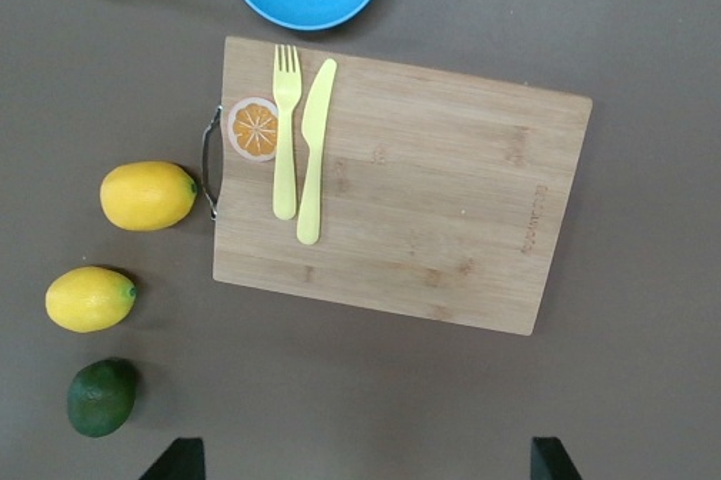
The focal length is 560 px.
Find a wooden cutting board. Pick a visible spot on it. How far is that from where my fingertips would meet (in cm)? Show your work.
Where the fingertips would meet: at (369, 449), depth ≈ 16.4 cm
Wooden cutting board: at (449, 169), depth ≈ 51.1 cm
Ahead = object depth − fingertip depth = 51.1 − 16.4 = 34.7 cm
Right of the fingertips ≈ 5.1 cm
Down from the fingertips ≈ -12.8 cm
Total distance = √(ahead² + right² + down²) = √(34.7² + 5.1² + (-12.8)²) = 37.3 cm
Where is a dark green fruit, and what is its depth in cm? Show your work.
Position in the image: (103, 390)
Opposite edges: (102, 360), (102, 436)
Apparent size = 436 − 360 = 76 px
True size ≈ 7.8 cm
Distance from the camera = focal length × true size ÷ apparent size = 560 × 7.8 ÷ 76 = 57.5 cm
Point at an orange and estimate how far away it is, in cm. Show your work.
Position in the image: (251, 116)
Opposite edges: (252, 97), (252, 159)
Apparent size = 159 − 97 = 62 px
True size ≈ 5.6 cm
Distance from the camera = focal length × true size ÷ apparent size = 560 × 5.6 ÷ 62 = 50.6 cm
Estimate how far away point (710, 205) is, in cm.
52.1
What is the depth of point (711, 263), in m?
0.539
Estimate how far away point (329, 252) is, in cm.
54.5
